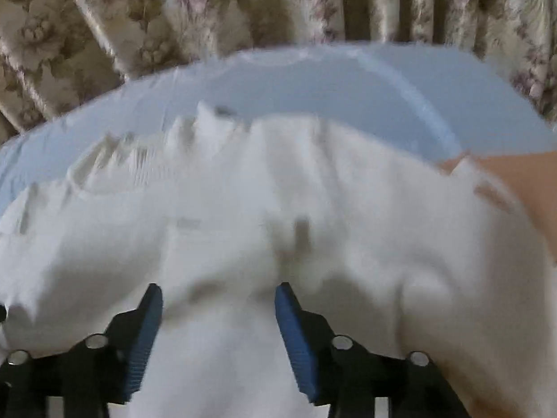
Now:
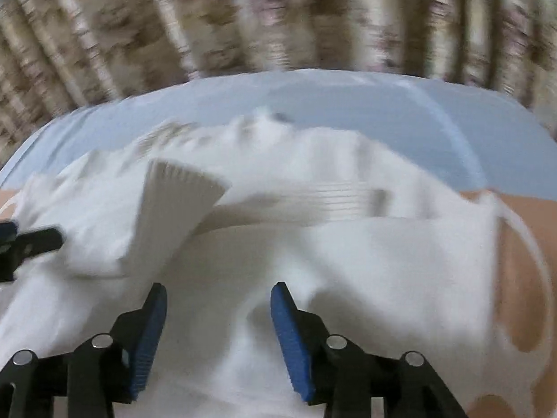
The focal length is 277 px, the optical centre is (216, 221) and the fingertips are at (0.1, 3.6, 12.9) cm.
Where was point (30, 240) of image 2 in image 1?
out of view
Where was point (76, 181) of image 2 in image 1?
[21, 223]
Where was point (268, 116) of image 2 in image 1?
[212, 111]
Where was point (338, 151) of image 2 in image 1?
[299, 143]
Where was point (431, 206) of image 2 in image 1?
[410, 186]
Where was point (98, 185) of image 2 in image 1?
[44, 224]
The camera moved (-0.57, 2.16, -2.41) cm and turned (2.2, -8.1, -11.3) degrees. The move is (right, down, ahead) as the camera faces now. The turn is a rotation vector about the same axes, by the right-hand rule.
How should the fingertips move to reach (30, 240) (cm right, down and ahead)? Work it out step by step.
Match in image 1: out of view, so can't triangulate
Depth by eye ≈ 15.3 cm
Right of the camera ≈ -12.3 cm
Down from the camera ≈ 1.3 cm
Offset = (right, down, depth) - fingertips = (-12.3, 1.3, 15.3) - (0.1, 3.6, 12.9) = (-12.4, -2.3, 2.4) cm
Between the fingers? no
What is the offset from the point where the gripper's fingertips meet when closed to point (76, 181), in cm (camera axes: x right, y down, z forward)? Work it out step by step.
Match in image 1: (21, 223)
Lens distortion: too large to triangulate
Depth by eye ≈ 30.3 cm
Right of the camera ≈ -17.0 cm
Down from the camera ≈ -4.9 cm
Offset = (right, down, depth) - fingertips = (-17.0, -4.9, 30.3) - (0.1, 3.6, 12.9) = (-17.1, -8.5, 17.4) cm
Between the fingers? no
